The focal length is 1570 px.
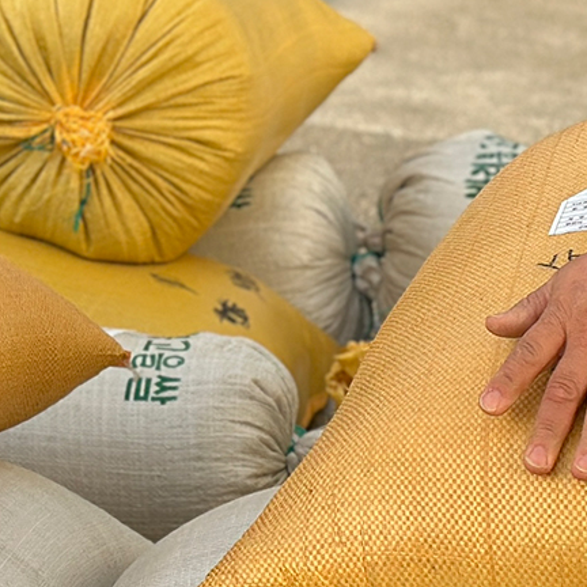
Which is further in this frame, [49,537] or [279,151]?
[279,151]

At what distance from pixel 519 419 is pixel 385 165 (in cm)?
232

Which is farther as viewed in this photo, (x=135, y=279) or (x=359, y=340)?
(x=359, y=340)

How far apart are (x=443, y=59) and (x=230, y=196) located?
2.06 m

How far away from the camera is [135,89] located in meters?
2.07

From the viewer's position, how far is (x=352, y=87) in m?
3.92

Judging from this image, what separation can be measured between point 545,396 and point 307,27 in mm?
1294

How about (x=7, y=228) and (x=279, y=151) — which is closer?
(x=7, y=228)

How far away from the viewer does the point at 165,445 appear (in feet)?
6.00

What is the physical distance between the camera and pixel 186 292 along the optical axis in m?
2.15

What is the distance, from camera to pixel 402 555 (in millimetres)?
1126

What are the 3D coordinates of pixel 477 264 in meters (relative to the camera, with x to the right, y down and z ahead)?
(0.16, -0.03, 1.38)

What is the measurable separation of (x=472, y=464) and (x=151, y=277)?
1.08m

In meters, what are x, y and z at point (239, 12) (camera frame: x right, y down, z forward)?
(-0.07, -0.37, 2.14)

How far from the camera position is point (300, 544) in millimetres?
1153

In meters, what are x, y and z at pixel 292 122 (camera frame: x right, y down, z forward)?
(0.00, -0.25, 2.33)

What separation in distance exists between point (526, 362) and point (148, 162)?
1.04m

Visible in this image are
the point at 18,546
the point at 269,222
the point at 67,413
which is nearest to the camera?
the point at 18,546

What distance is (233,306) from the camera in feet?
7.12

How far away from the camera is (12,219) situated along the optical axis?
7.03ft

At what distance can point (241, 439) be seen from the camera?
182cm

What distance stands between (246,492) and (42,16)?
68 centimetres

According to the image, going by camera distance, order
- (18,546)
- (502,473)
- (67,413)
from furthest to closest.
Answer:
(67,413) → (18,546) → (502,473)
